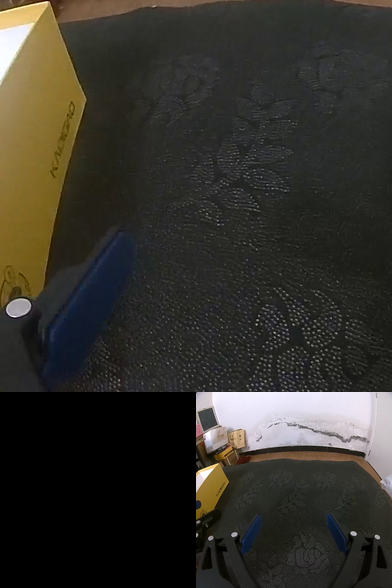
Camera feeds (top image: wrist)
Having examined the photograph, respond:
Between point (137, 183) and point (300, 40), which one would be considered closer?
point (137, 183)

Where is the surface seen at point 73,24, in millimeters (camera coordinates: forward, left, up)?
(425, 166, 208)

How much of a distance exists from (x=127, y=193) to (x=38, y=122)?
8.4 cm

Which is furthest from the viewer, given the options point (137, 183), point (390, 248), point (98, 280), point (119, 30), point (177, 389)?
point (119, 30)

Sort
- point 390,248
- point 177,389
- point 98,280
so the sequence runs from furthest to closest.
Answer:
point 390,248 > point 177,389 > point 98,280

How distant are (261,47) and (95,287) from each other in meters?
0.317

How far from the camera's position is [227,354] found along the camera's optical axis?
0.681ft

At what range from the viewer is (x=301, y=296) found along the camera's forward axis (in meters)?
0.218

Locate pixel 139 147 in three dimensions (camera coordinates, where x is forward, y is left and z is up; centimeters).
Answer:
(29.9, 4.6, 3.8)

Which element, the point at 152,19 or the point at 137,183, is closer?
the point at 137,183

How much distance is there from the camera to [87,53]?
38.1 centimetres

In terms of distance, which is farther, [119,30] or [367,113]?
[119,30]

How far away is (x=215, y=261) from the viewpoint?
0.788ft

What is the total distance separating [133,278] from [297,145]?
0.516 ft

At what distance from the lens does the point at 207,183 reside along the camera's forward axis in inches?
10.71

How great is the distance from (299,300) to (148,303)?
0.093 meters

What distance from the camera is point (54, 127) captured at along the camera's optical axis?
27.1cm

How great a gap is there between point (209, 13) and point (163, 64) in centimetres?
10.2

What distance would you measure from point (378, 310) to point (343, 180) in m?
0.100

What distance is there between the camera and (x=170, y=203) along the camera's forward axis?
0.878ft

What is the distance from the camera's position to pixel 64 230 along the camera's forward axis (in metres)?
0.267

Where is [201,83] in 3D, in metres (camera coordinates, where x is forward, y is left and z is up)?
(0.329, -0.004, 0.102)

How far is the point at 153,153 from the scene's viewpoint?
29.4 centimetres
